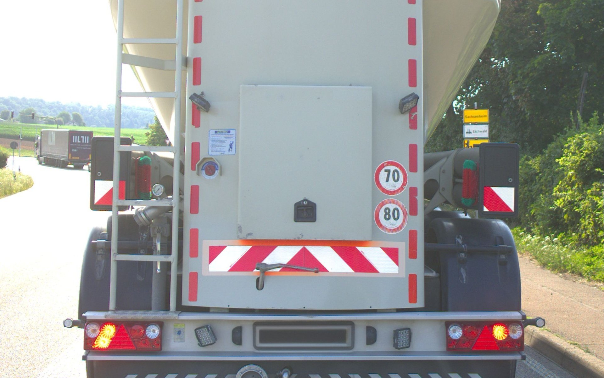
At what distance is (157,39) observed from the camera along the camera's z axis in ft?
21.7

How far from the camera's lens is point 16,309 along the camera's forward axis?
11518 mm

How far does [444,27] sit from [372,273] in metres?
1.50

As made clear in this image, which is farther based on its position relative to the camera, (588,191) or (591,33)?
(591,33)

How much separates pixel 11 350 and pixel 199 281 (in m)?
3.63

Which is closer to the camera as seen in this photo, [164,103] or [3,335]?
[164,103]

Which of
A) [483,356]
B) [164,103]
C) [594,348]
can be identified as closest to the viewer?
[483,356]

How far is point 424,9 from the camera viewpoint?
6118 mm

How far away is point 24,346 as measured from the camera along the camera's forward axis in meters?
9.17

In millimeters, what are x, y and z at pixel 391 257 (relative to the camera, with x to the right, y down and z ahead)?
(500, 396, 5905)

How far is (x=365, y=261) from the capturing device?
584 cm

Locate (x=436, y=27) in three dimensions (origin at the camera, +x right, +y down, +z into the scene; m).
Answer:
(0.79, -0.90, 6.22)

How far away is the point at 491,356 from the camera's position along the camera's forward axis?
5.81 m

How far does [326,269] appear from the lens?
5.82 metres

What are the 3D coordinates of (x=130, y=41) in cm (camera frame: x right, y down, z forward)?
(-104, -87, 661)

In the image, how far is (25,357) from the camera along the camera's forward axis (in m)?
8.74

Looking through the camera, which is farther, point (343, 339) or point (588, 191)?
point (588, 191)

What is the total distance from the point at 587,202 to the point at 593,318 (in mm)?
8167

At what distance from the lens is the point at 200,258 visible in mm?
5906

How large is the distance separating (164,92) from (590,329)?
4.95 m

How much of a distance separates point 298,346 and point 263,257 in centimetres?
54

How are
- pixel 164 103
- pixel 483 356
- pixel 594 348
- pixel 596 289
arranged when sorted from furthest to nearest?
pixel 596 289, pixel 594 348, pixel 164 103, pixel 483 356

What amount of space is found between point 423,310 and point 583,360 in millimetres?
2860
